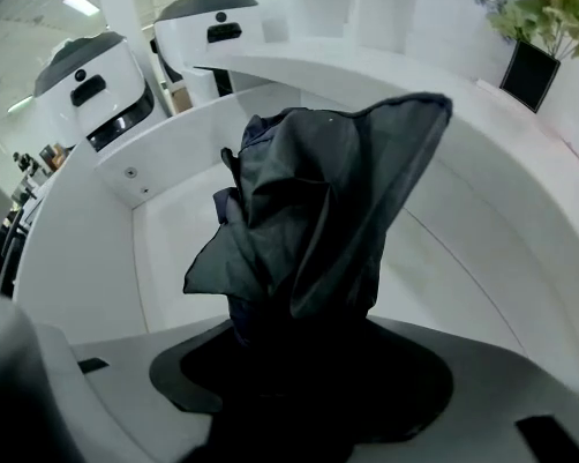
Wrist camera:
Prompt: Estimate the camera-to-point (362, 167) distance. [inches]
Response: It's 2.6 inches away.

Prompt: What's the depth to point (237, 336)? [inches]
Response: About 3.4 inches from the camera.

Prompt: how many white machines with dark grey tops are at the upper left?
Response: two of them

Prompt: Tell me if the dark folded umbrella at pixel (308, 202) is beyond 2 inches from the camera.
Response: Yes

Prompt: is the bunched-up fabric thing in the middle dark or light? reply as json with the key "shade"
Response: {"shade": "dark"}

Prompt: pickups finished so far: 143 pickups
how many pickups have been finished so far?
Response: 143 pickups have been finished so far.

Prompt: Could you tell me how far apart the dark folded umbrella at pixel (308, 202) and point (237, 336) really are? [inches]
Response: Just about 3.2 inches.

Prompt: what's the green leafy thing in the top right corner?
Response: a potted plant

